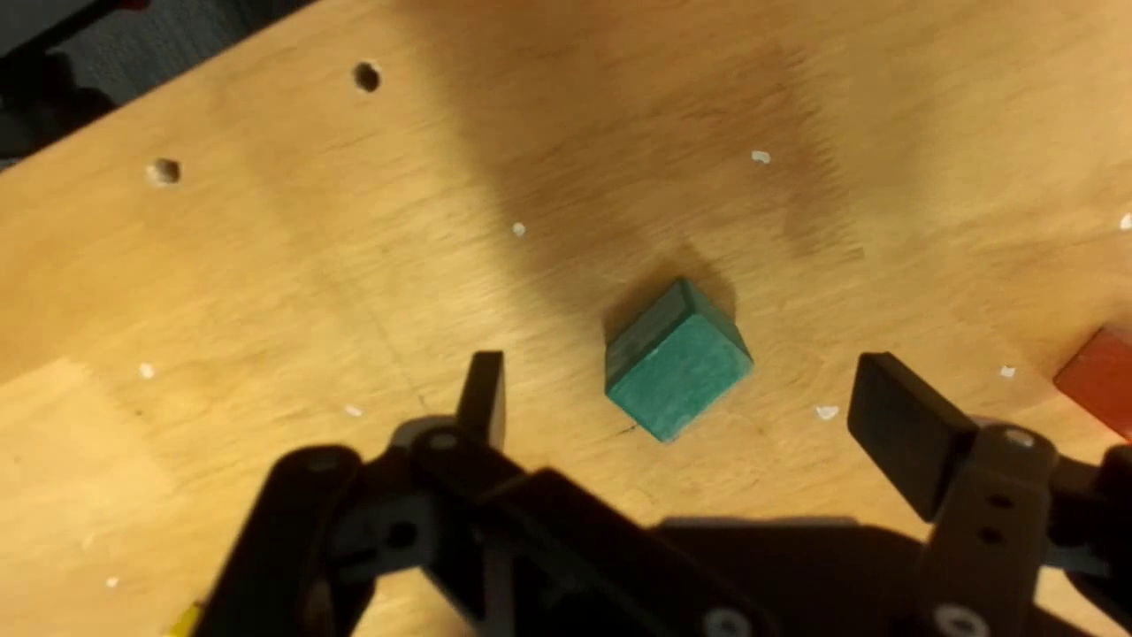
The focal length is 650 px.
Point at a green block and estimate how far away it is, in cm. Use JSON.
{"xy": [680, 372], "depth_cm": 20.4}
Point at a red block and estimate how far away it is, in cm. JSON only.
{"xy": [1101, 381], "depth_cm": 22.3}
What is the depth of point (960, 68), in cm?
19.9
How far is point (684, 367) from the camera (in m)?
0.203
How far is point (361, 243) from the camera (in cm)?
23.3
